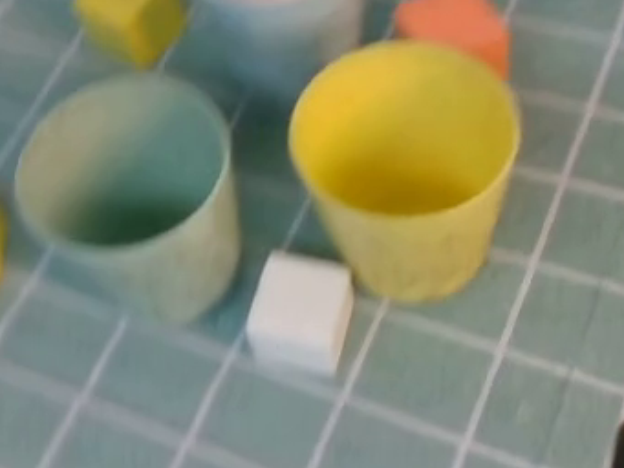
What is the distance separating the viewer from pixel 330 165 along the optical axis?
16.88 inches

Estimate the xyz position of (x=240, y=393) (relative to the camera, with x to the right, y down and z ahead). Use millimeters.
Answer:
(-28, 64, 440)

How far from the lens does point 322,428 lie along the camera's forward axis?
0.431 meters

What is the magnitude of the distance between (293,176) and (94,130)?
99 mm

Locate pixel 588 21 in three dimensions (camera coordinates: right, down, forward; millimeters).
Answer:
(126, -98, 514)

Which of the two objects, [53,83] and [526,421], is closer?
[526,421]

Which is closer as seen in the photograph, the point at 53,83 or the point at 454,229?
the point at 454,229

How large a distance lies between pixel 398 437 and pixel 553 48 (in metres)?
0.197

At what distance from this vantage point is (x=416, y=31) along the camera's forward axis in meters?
0.475

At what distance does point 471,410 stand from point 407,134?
0.362 ft

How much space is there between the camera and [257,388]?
1.443 feet

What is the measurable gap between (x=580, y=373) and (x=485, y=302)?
0.147ft

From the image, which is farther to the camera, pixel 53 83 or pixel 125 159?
pixel 53 83

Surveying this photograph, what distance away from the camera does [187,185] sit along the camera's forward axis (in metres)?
0.448

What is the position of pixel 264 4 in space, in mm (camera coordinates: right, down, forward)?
(-19, -91, 433)

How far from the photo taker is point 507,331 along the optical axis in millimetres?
444

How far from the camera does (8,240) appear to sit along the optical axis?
1.586 feet

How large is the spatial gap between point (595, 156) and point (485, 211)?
0.112 meters

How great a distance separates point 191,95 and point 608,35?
0.212 meters

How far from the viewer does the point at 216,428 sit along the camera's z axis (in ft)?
1.424

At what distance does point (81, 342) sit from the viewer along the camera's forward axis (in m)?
0.457
